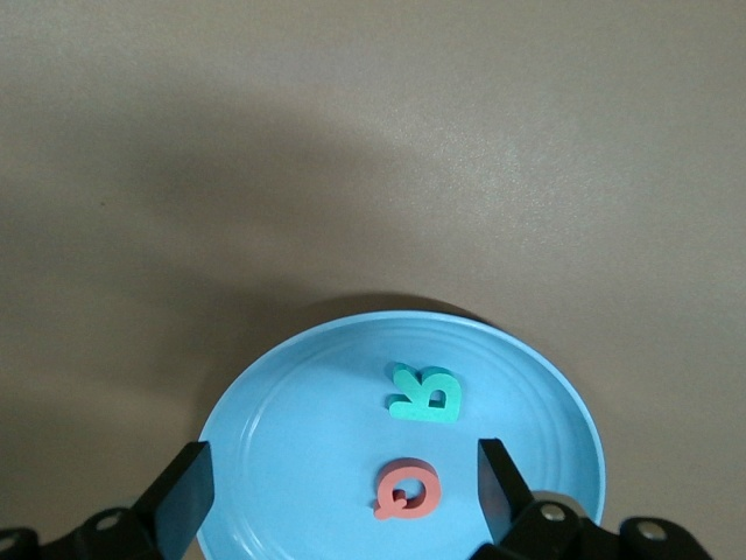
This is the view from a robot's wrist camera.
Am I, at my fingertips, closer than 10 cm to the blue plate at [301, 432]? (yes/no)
Yes.
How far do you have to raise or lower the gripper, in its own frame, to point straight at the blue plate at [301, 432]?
Down 2.1 cm.
